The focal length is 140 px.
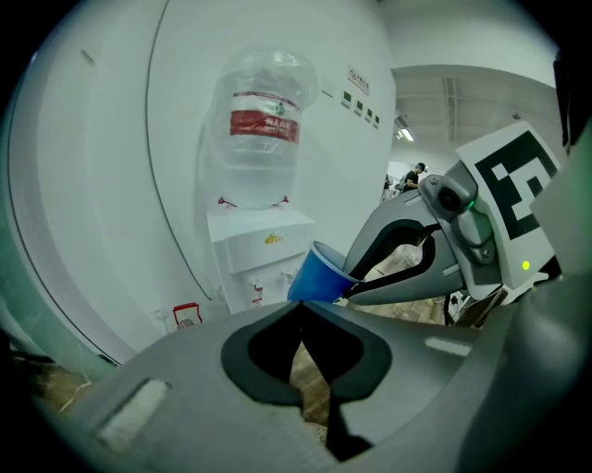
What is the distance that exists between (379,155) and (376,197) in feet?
1.248

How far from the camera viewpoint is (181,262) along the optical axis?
456 millimetres

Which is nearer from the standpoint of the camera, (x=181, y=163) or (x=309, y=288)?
(x=309, y=288)

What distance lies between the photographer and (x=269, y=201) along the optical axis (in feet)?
1.285

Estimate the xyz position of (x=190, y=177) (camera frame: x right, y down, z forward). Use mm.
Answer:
(-354, -188, 378)

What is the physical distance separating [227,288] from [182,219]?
306mm

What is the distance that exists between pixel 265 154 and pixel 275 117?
8.7 centimetres

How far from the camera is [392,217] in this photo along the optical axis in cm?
10.7

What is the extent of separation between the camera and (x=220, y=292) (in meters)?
0.617

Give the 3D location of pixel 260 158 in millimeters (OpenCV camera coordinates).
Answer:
(-82, -170, 284)

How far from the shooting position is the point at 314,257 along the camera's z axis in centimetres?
12.8

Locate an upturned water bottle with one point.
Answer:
[263,128]

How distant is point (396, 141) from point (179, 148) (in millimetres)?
6064

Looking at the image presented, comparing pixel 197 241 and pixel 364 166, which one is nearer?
pixel 197 241

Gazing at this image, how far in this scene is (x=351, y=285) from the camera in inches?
4.62

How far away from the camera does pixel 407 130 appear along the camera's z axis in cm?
319.7

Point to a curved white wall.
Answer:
(110,138)

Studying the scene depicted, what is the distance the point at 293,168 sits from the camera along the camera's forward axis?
371 mm

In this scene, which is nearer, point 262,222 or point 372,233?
point 372,233
